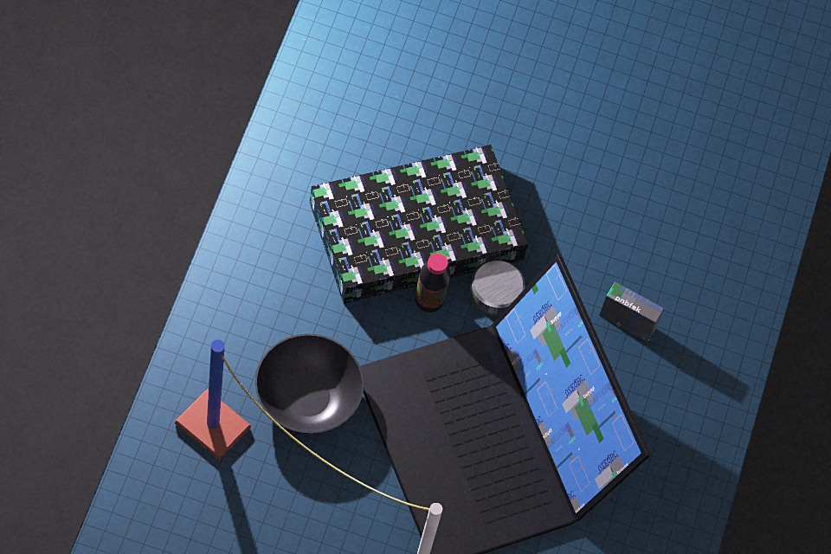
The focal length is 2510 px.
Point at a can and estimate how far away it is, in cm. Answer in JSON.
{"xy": [496, 286], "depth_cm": 393.1}
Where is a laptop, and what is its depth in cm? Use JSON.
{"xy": [507, 421], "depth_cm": 385.4}
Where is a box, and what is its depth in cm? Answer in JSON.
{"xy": [631, 312], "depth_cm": 390.1}
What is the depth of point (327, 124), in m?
4.074
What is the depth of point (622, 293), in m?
3.905
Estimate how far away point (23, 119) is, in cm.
494.7
